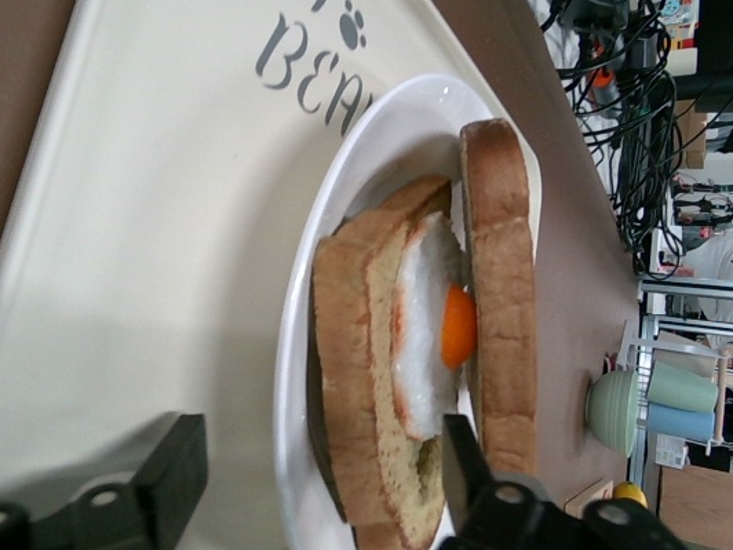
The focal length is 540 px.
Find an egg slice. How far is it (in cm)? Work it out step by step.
Pixel: (431, 261)
Opposite edges: (417, 440), (437, 212)
Span in the image = √((437 − 417)² + (440 − 212)²) = 229 px
Physical span ≈ 8.6 cm
Depth = focal length × physical span / span in the image = 540 × 8.6 / 229 = 20.3 cm
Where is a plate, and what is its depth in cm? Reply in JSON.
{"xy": [404, 138], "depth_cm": 21.3}
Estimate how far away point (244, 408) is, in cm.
17.7
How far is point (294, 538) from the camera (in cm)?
14.9
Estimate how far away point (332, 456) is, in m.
0.17
